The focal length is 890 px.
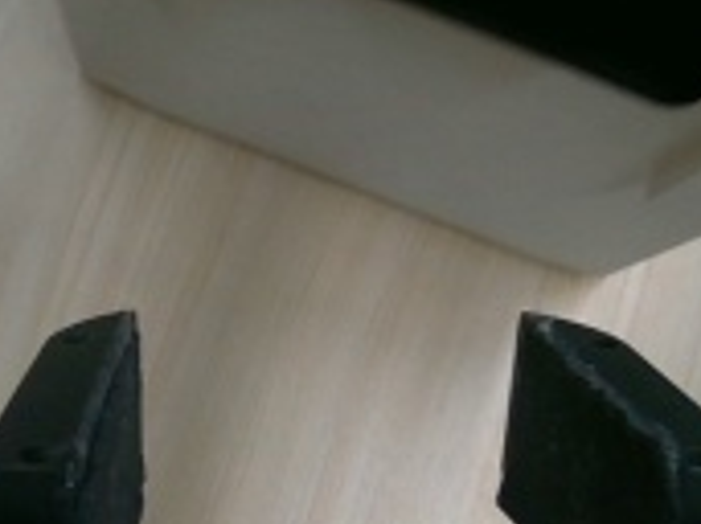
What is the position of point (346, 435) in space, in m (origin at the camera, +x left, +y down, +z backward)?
(0.001, 0.044, -0.224)

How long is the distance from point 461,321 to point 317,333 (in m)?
0.038

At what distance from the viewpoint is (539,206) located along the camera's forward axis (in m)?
0.212

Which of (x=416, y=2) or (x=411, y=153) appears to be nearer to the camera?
(x=416, y=2)

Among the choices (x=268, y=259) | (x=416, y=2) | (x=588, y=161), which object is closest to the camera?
(x=416, y=2)

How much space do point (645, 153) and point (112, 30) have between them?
0.114 m

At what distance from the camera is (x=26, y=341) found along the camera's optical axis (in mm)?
214

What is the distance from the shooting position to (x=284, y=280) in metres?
0.230

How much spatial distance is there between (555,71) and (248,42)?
6.2 cm

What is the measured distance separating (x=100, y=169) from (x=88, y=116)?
0.015 meters

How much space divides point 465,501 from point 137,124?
129 mm

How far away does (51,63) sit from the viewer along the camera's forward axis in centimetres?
23.3

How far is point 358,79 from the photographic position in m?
0.183

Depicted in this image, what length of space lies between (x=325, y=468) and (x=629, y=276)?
0.323 feet

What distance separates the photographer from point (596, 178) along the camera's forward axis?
0.188 meters

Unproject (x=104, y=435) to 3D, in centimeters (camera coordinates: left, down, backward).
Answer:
(2.3, 1.6, -8.1)

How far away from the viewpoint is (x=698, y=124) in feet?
0.514

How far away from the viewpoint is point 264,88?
0.200 metres

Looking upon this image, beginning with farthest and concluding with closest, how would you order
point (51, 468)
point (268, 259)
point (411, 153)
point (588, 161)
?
point (268, 259) > point (411, 153) > point (588, 161) > point (51, 468)

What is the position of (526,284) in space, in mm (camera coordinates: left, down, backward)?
(-46, 6, -244)

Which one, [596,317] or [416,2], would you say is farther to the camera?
[596,317]

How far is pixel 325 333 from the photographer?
0.751ft

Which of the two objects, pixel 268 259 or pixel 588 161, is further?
pixel 268 259
